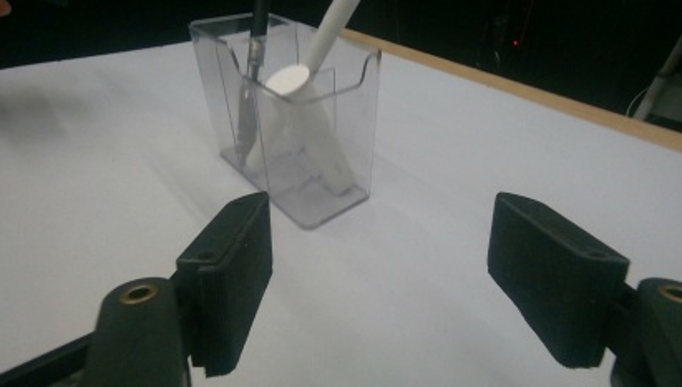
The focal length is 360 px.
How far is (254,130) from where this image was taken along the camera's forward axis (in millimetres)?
221

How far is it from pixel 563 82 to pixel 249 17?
70.84 inches

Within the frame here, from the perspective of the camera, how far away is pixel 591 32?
1481 millimetres

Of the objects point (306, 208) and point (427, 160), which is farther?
point (427, 160)

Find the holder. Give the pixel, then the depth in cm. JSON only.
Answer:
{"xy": [292, 120], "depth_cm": 18.1}

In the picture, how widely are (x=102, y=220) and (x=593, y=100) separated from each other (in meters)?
1.83

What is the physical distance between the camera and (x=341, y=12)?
0.672 feet

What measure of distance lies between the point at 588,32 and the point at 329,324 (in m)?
1.84

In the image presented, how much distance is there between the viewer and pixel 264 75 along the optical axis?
24.9cm

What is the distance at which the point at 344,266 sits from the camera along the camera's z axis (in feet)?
0.68

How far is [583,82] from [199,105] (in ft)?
5.64

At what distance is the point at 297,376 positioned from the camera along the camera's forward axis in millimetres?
156

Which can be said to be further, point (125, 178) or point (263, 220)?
point (125, 178)

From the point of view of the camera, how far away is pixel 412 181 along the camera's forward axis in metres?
0.27

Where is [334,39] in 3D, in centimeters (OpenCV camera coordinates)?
(-0.4, -9.2, 21.5)

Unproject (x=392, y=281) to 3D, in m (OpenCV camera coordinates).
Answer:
(0.028, 0.049, 0.199)

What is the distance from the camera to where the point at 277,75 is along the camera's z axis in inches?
8.01

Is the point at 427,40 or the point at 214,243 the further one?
the point at 427,40
